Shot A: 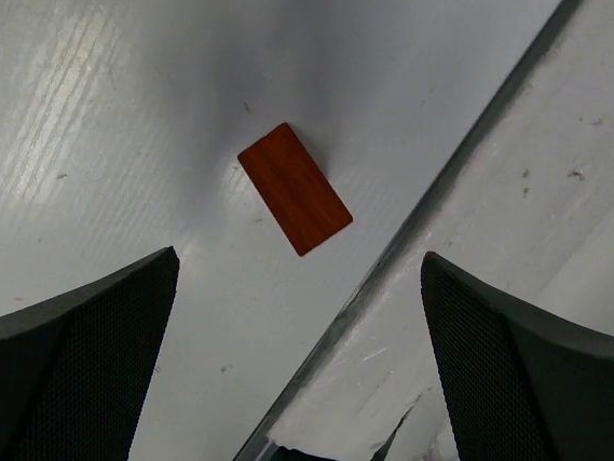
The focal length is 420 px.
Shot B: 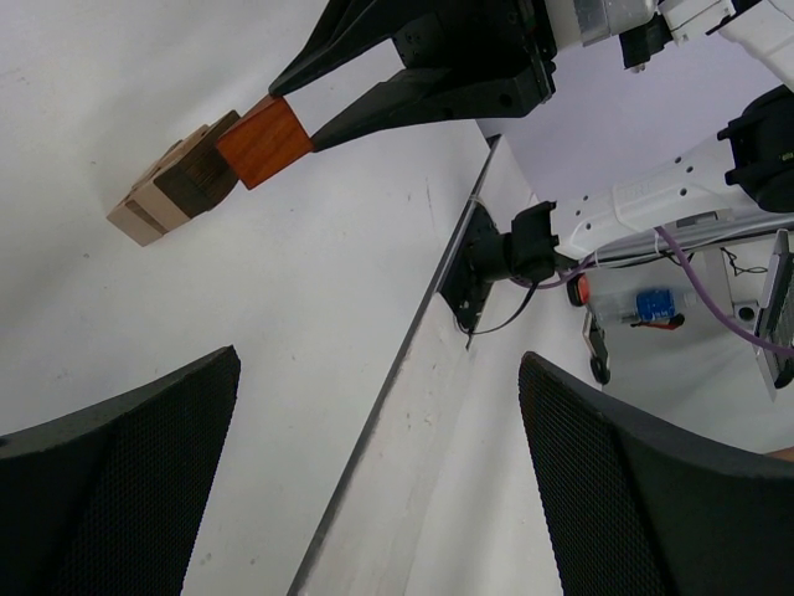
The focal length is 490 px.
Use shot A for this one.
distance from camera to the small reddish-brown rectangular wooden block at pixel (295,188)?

roughly 19.1 cm

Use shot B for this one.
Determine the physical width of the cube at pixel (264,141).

roughly 4.1 cm

